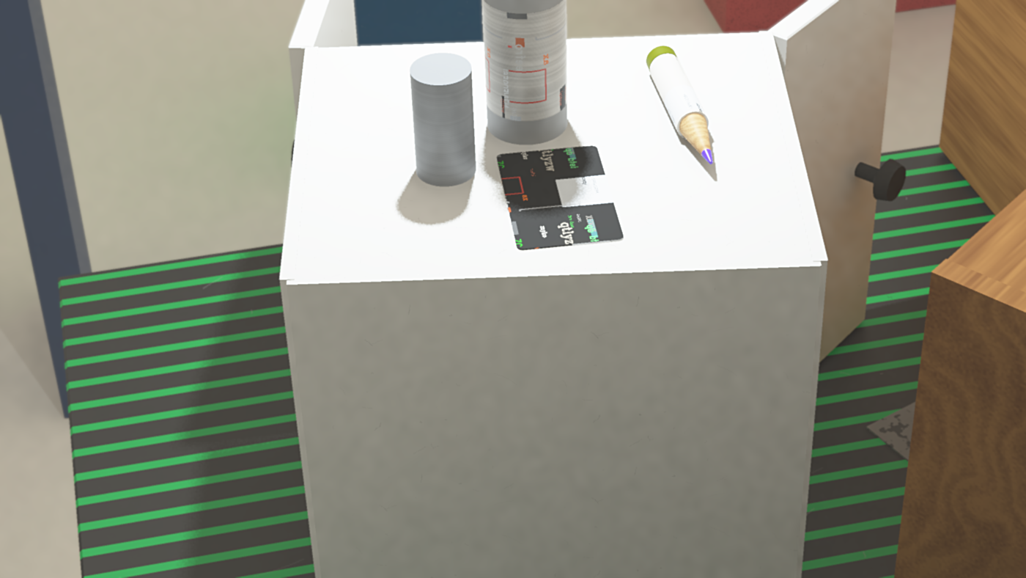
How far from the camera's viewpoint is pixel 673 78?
1.10 meters

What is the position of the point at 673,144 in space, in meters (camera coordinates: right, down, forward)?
(0.085, -0.077, 1.085)

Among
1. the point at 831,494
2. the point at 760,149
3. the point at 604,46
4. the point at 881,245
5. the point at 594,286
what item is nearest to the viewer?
the point at 594,286

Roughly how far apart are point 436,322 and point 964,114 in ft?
2.15

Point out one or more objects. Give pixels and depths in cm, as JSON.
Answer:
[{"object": "cylinder", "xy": [443, 119], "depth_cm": 103.4}, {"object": "marker", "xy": [680, 98], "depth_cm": 108.9}]

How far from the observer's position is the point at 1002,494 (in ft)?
3.50

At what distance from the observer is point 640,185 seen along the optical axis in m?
1.06

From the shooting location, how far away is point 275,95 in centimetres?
328.9

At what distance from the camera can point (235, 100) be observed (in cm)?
328.0

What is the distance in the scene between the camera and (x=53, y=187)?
8.055 feet

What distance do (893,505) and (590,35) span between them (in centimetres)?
221.0

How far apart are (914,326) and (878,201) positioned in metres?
0.15

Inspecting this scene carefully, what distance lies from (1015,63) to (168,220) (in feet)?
5.92

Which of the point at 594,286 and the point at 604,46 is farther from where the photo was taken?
the point at 604,46

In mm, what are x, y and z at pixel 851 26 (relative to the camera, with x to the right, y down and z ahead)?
(204, -158, 1231)

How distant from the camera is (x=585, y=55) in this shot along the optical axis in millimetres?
1160

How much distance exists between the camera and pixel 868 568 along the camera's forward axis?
1234 mm

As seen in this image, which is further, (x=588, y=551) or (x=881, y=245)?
(x=881, y=245)
